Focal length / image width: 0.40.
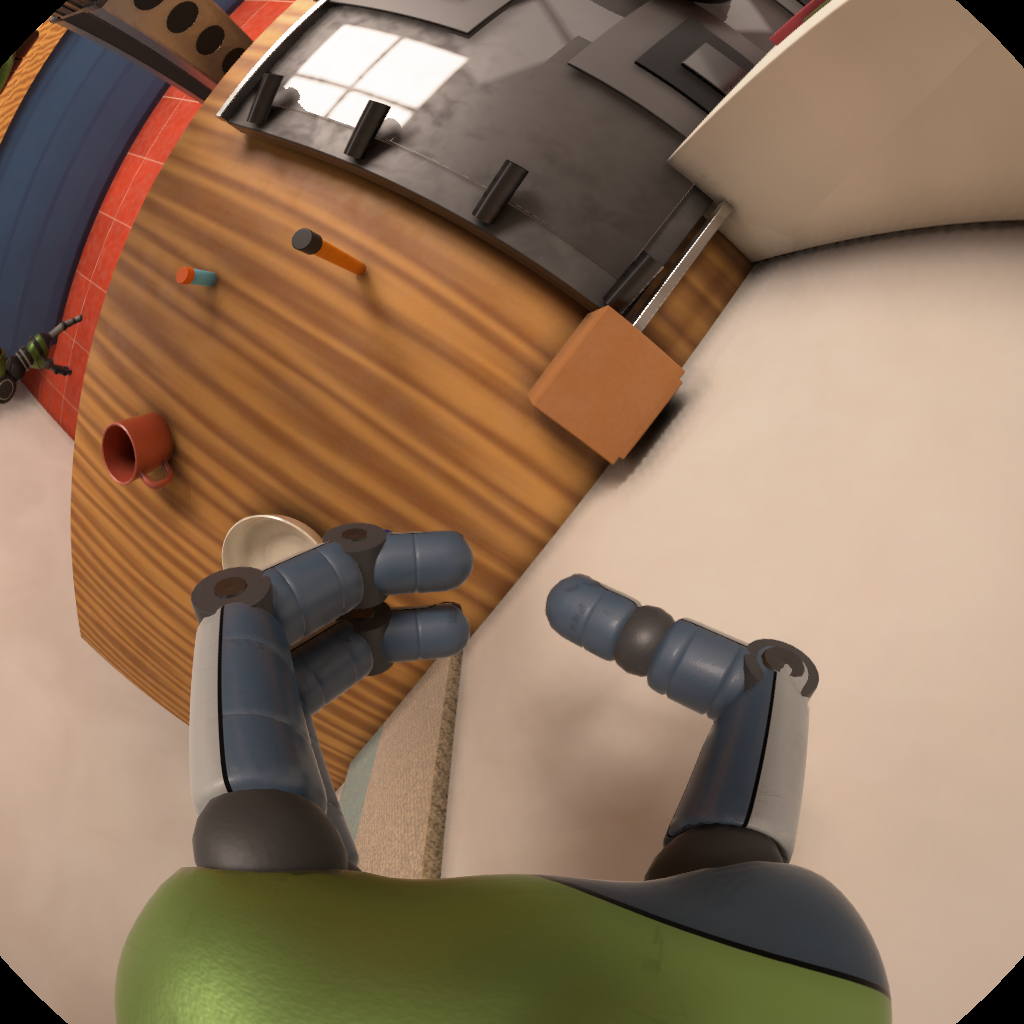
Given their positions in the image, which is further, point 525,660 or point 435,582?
point 525,660

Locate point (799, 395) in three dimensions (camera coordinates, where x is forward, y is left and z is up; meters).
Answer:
(0.235, -0.206, 0.084)

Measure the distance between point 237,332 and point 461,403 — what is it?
31.7 cm

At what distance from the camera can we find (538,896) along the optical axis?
25 millimetres

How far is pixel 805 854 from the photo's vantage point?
0.087 meters

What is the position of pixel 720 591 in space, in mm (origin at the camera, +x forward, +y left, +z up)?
(223, -126, -48)

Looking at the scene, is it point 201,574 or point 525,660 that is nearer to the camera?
point 525,660

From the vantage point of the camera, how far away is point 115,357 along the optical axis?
0.395 meters

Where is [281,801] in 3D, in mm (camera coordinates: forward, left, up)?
(32, 25, -32)

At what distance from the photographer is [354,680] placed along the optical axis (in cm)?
9.2

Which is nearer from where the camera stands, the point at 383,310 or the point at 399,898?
the point at 399,898

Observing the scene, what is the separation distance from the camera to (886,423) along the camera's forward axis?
15.5 centimetres

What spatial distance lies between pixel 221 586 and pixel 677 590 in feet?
0.857

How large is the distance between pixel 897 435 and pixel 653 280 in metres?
0.307

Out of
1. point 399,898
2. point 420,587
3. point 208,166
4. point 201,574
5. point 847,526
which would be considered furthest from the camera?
point 201,574

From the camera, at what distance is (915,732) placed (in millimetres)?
80

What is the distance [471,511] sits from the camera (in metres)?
0.508

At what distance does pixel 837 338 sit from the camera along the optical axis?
0.704ft

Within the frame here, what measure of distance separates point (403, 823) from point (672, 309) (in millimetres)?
663

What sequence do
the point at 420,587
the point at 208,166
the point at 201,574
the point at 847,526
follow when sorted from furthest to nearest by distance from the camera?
the point at 201,574, the point at 208,166, the point at 847,526, the point at 420,587

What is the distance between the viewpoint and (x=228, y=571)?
7.0cm

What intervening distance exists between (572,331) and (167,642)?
0.928 metres

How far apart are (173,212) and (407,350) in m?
0.452
